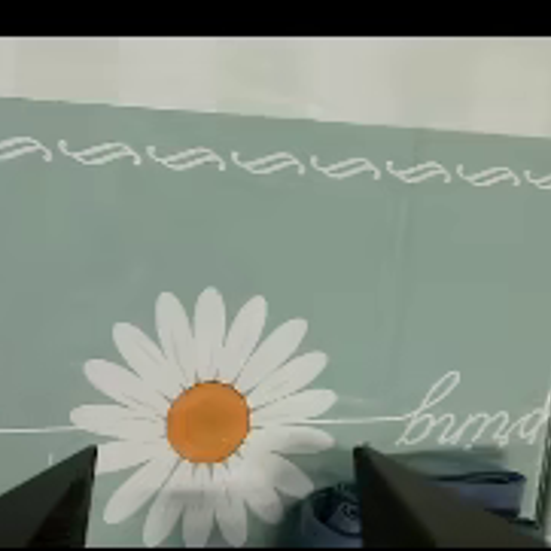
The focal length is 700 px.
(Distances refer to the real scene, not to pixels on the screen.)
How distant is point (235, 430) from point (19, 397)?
0.314 feet

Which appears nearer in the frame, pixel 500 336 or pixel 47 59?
pixel 47 59

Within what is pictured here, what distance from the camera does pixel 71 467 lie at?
169 millimetres

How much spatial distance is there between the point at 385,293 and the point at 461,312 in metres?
0.04

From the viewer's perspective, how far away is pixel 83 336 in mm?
286

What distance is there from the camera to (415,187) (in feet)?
1.08

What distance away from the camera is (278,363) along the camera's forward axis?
315 mm

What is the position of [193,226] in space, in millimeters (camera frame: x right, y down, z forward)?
(-35, -21, 297)

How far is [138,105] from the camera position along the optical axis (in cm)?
28.5

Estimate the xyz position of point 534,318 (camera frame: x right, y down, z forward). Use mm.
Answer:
(127, 22, 356)

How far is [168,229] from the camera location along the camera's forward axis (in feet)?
0.96

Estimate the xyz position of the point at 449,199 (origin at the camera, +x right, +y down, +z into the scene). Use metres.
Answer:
(0.080, -0.035, 0.334)

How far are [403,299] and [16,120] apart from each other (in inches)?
7.32

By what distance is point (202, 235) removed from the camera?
29.9 centimetres

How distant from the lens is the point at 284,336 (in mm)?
314

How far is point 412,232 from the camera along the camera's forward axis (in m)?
0.33

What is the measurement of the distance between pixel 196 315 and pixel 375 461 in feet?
0.45

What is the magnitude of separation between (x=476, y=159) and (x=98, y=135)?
0.565ft

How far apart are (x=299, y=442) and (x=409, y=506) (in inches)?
6.66
